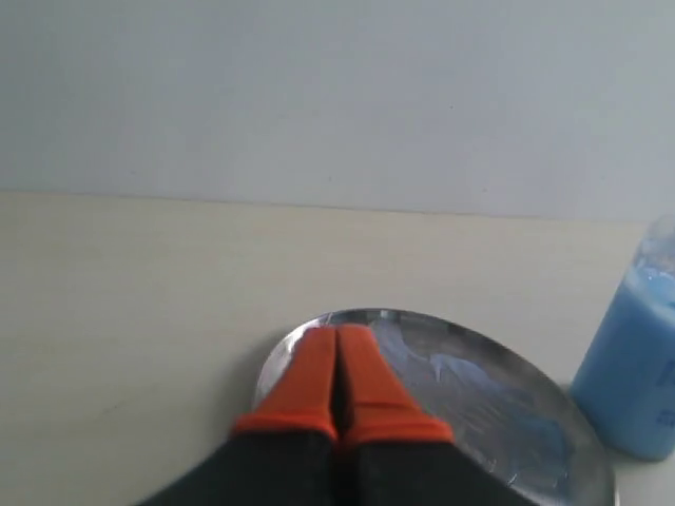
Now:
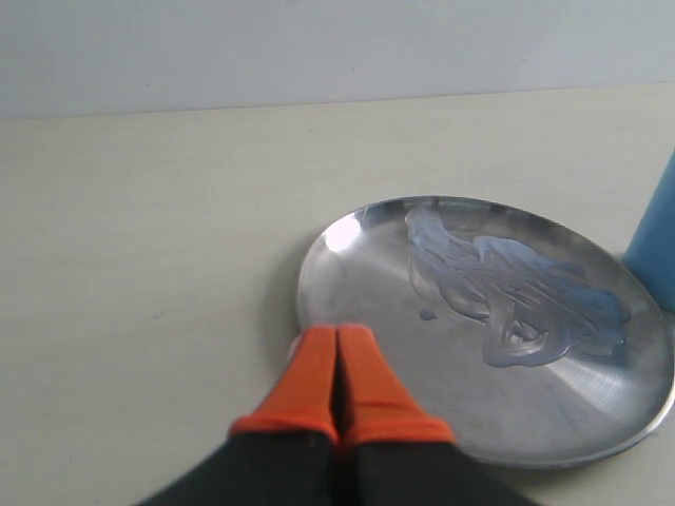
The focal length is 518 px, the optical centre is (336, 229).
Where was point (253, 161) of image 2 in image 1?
[225, 258]
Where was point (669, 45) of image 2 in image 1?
[614, 192]
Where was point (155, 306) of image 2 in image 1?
[107, 399]
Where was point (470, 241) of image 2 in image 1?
[428, 358]
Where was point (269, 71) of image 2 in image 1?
[251, 174]
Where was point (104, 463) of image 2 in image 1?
out of view
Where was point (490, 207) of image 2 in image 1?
[449, 326]
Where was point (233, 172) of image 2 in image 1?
[204, 266]
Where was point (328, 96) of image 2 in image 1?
[304, 202]
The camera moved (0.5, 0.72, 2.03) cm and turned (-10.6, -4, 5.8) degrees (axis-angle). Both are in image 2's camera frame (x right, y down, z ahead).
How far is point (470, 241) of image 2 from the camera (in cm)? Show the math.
Same point in image 1: (428, 358)
Lens distortion: small
With the camera's turn undone = (428, 358) rotated by (10.6, 4, -5.8) degrees = (471, 249)
Parallax in y = 249 - 241 = 8 px, too small to triangulate
Estimated depth: about 43.9 cm
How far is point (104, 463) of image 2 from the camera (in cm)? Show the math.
Same point in image 1: out of view, so can't triangulate
Estimated depth: about 27.1 cm
